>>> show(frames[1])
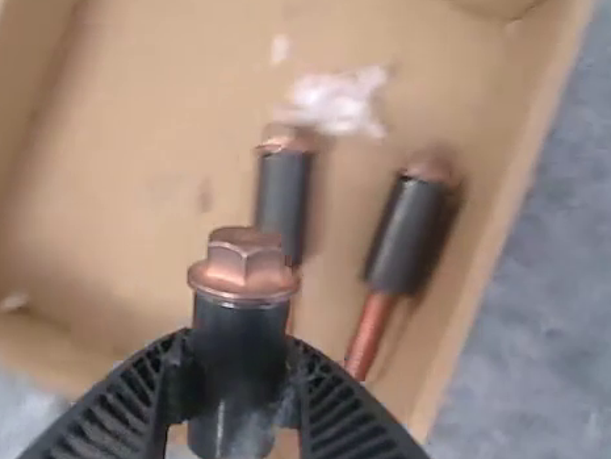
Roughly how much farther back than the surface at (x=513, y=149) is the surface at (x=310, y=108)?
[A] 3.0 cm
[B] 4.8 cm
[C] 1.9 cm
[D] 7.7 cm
A

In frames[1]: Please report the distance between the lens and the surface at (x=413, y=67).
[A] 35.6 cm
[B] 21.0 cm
B

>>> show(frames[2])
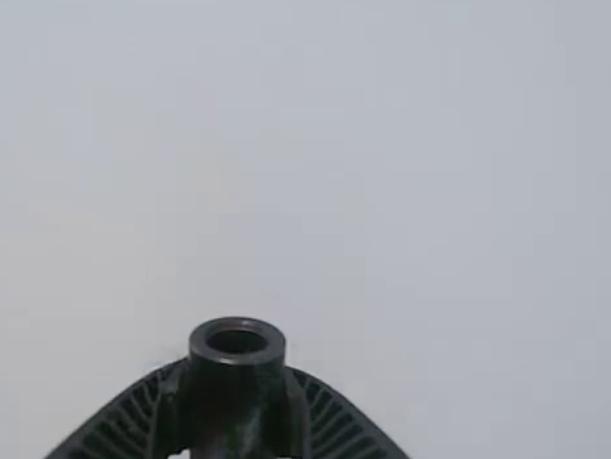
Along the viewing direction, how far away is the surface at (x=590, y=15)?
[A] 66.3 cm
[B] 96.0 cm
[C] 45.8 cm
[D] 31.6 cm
D

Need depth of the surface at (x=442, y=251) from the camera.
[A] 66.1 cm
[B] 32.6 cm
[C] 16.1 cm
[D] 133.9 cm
B

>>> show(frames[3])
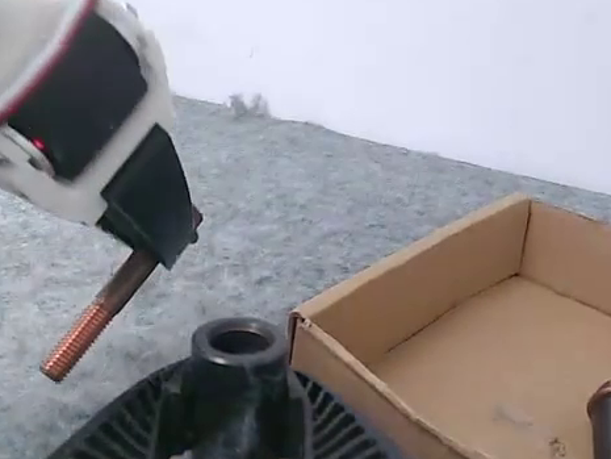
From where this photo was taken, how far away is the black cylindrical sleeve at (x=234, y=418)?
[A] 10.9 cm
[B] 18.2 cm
A

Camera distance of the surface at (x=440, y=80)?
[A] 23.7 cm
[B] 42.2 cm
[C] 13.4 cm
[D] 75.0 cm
B

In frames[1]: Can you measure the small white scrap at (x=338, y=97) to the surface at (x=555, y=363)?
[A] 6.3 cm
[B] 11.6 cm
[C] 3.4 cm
B

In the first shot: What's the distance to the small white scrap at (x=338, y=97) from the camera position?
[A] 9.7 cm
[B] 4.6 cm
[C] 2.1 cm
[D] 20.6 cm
D

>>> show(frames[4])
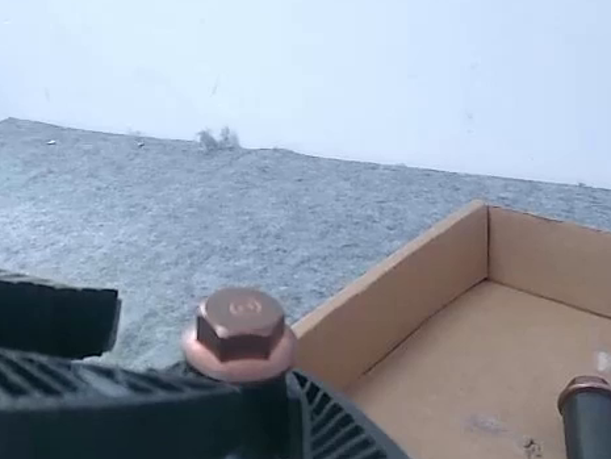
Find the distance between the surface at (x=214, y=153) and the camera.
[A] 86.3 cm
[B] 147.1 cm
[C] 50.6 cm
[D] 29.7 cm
C

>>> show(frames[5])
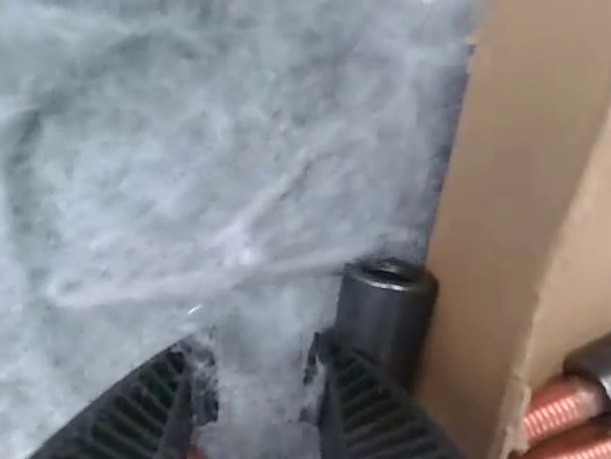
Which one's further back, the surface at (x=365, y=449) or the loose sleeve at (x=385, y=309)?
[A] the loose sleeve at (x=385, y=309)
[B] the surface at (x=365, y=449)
A

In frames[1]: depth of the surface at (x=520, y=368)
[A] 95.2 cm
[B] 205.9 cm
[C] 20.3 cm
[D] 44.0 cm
C

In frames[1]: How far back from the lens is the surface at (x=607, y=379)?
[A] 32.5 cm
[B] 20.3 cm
B

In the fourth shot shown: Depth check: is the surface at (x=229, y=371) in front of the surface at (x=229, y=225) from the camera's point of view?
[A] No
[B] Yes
B

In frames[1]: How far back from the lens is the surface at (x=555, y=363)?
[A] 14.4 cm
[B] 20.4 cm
B

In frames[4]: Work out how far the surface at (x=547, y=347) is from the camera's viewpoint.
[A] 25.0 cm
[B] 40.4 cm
A

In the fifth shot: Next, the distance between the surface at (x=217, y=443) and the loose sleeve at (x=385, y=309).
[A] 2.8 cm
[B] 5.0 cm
B

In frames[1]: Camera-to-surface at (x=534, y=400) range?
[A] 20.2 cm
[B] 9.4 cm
A

